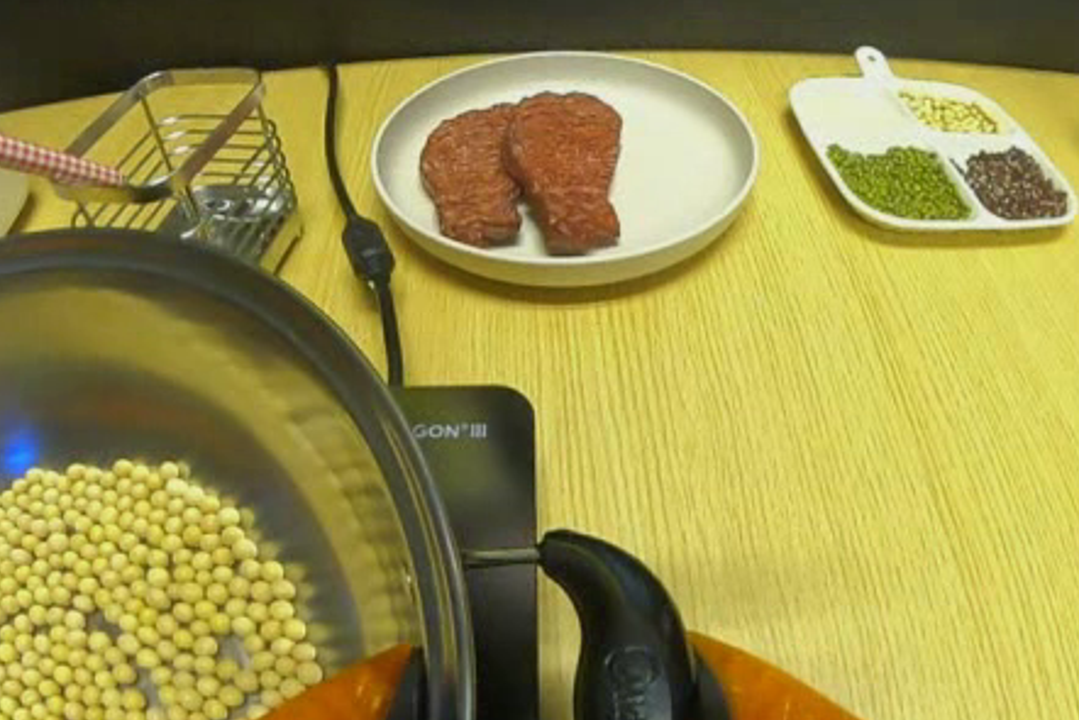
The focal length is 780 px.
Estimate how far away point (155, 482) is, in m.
0.208
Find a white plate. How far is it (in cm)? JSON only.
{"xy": [684, 169], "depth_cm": 41.4}
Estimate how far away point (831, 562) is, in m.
0.260
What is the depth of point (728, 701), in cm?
11.2
